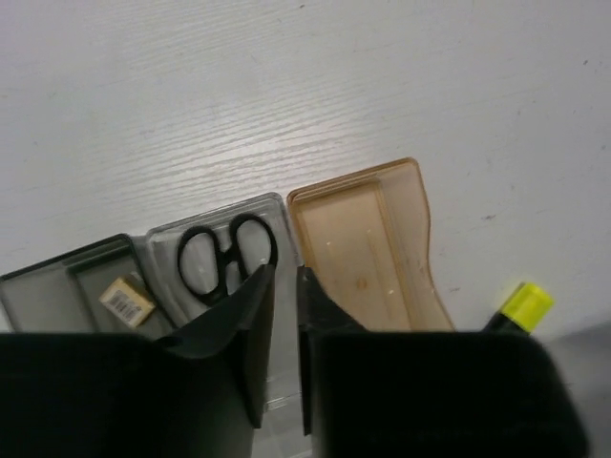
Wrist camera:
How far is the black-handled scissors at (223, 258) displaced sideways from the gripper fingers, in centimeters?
5.0 cm left.
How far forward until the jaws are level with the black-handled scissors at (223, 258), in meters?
~0.079 m.
